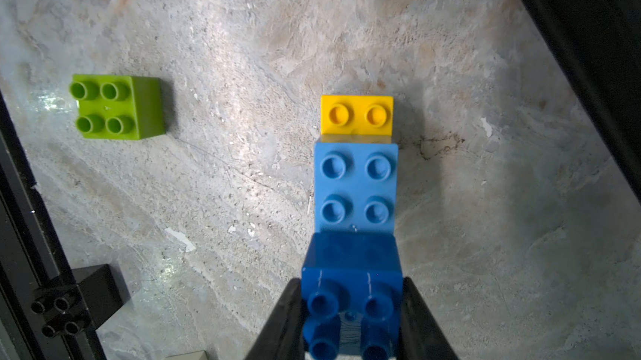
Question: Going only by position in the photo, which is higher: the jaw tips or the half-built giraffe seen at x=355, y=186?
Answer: the half-built giraffe seen at x=355, y=186

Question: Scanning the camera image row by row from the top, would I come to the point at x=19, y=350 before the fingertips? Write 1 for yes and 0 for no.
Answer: 0

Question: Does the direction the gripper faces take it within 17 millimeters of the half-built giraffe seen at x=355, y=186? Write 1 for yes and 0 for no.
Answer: 0

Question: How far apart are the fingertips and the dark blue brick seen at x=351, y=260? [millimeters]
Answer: 24

